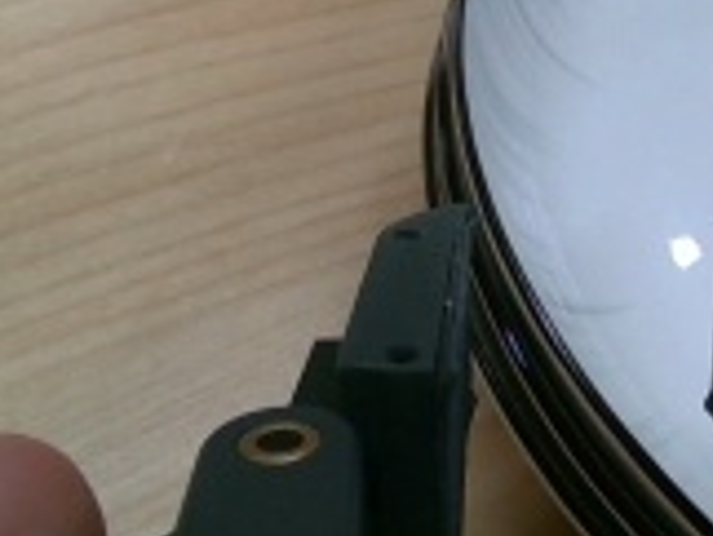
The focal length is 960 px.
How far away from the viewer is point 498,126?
0.505 feet

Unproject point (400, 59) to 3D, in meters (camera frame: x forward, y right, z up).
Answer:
(0.196, 0.010, 0.043)

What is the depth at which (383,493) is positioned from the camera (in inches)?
2.91

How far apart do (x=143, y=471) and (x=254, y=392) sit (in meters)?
0.020

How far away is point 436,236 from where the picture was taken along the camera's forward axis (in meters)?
0.090

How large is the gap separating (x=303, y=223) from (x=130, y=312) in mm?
33

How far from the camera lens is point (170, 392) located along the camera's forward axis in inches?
6.05

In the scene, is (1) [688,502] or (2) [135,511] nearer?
(1) [688,502]

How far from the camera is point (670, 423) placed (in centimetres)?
14.6

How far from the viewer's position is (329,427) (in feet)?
0.232

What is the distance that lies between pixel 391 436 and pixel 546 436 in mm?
33

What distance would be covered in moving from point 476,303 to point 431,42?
0.352 ft

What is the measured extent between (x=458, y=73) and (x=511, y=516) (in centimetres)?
7.0

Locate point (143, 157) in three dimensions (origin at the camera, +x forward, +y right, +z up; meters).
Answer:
(0.175, -0.036, 0.019)

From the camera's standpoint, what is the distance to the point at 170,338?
6.22 inches

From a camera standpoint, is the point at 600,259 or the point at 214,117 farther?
the point at 214,117

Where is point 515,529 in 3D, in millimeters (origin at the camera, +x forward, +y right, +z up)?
(148, 25, -40)

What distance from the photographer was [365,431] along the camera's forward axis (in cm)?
7.3

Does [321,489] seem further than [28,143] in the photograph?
No

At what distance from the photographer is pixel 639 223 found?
0.165 metres

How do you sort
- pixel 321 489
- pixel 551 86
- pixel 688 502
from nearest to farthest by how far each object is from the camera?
pixel 321 489
pixel 688 502
pixel 551 86

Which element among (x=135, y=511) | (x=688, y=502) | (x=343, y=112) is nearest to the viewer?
(x=688, y=502)
